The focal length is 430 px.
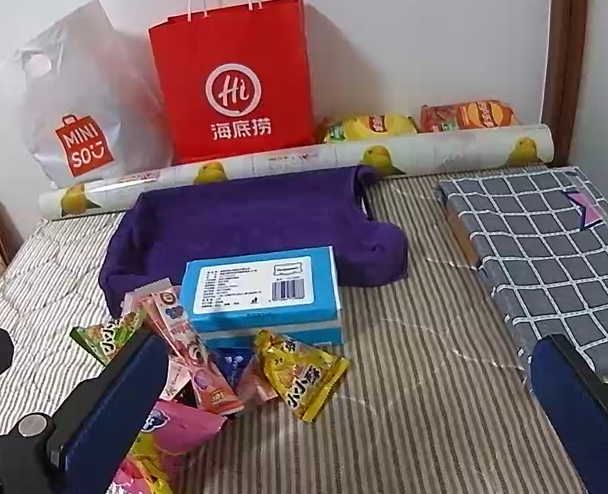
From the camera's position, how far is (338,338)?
407mm

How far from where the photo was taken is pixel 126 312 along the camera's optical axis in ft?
1.34

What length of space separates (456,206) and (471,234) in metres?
0.06

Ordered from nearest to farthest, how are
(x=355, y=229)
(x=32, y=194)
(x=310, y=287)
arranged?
(x=310, y=287) < (x=355, y=229) < (x=32, y=194)

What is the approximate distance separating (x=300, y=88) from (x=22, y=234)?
2.630 feet

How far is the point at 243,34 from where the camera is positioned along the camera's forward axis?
0.55 meters

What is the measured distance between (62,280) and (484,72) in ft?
2.59

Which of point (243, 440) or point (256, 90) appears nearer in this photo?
point (243, 440)

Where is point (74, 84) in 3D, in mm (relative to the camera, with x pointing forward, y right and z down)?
(547, -353, -234)

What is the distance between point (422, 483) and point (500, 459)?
0.222 feet

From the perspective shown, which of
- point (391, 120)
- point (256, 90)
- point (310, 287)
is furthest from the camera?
point (391, 120)

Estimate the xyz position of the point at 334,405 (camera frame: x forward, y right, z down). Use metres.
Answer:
(0.362, 0.024, 0.140)

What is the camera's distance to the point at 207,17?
0.54 metres

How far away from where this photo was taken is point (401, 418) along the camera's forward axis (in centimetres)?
34.2

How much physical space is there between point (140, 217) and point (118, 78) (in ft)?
0.73

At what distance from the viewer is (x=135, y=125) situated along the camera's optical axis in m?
0.63

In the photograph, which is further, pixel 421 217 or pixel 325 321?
pixel 421 217

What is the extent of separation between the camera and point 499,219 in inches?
18.91

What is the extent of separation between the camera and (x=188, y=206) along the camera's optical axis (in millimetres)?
629

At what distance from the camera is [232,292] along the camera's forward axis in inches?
16.07

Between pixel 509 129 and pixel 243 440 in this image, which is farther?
pixel 509 129

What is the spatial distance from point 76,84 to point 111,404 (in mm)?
617

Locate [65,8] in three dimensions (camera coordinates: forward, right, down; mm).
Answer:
(602, -448, -414)
